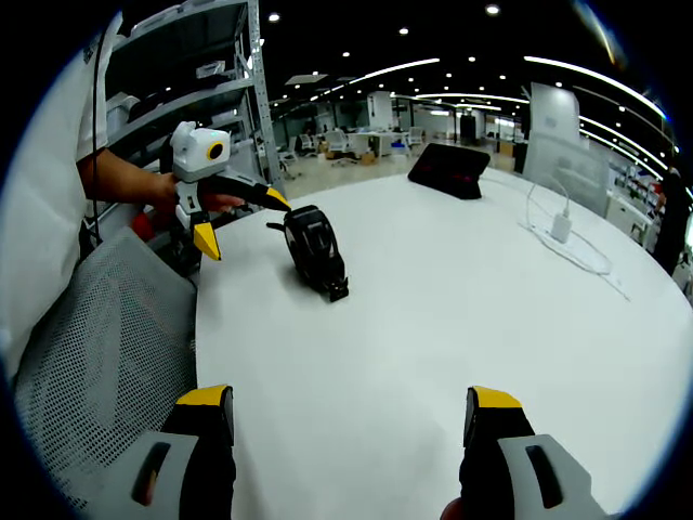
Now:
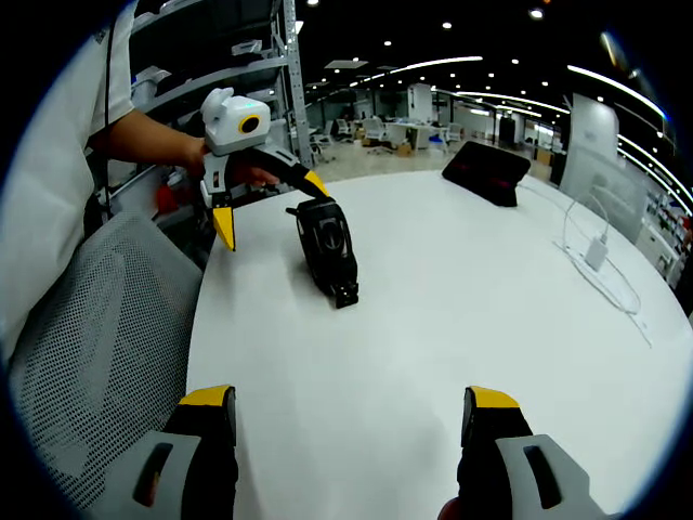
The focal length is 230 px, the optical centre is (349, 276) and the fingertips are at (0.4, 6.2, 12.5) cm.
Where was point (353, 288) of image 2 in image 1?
[343, 282]
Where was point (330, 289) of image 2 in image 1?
[323, 286]
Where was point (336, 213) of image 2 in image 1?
[321, 218]
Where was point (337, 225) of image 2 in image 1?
[323, 228]
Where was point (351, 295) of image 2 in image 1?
[342, 288]
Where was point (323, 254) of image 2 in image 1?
[313, 254]
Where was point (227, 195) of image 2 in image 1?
[205, 214]
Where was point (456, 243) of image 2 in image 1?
[429, 235]
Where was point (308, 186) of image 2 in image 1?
[276, 204]
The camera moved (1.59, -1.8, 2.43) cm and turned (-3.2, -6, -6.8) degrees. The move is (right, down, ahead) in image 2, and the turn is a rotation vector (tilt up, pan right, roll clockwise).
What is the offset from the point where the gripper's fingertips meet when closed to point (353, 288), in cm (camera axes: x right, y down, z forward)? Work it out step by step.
Match in image 1: (343, 282)
Lens distortion: small
Without the rotation = (343, 282) rotated by (3.2, 6, 6.8) degrees = (367, 270)
Disparity in y = 270 − 288 = -18 px
Pixels from centre = 270 − 276 = -6 px
Depth = (focal length × move down − pixels from centre × move ahead) ÷ disparity = (230 × (-1.8) − (-6) × 2.43) ÷ (-18) = (-414 − (-14.58)) ÷ (-18) = -399.42 ÷ (-18) = 22.2 cm
Right of the camera = (x − centre x) × depth ÷ focal length = (353 − 349) × 22.2 ÷ 230 = 0.4 cm
Down from the camera = (y − centre y) × depth ÷ focal length = (288 − 276) × 22.2 ÷ 230 = 1.2 cm
From the fingertips = (right, down, depth) − fingertips = (0.4, 1.2, 22.2) − (0.4, 6.2, 12.5) = (0.0, -5.0, 9.7) cm
Between the fingers? no
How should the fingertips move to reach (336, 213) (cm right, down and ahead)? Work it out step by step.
Match in image 1: (321, 218)
Lens distortion: small
Without the rotation = (321, 218) rotated by (3.2, 6, 6.8) degrees = (353, 203)
Disparity in x = 353 − 336 = 17 px
Pixels from centre = 353 − 349 = 4 px
Depth = (focal length × move right − pixels from centre × move ahead) ÷ disparity = (230 × 1.59 − 4 × 2.43) ÷ 17 = (365.7 − 9.72) ÷ 17 = 355.98 ÷ 17 = 20.9 cm
Right of the camera = (x − centre x) × depth ÷ focal length = (336 − 349) × 20.9 ÷ 230 = -1.2 cm
Down from the camera = (y − centre y) × depth ÷ focal length = (213 − 276) × 20.9 ÷ 230 = -5.7 cm
From the fingertips = (right, down, depth) − fingertips = (-1.2, -5.7, 20.9) − (0.4, 6.2, 12.5) = (-1.6, -11.9, 8.4) cm
Between the fingers? no
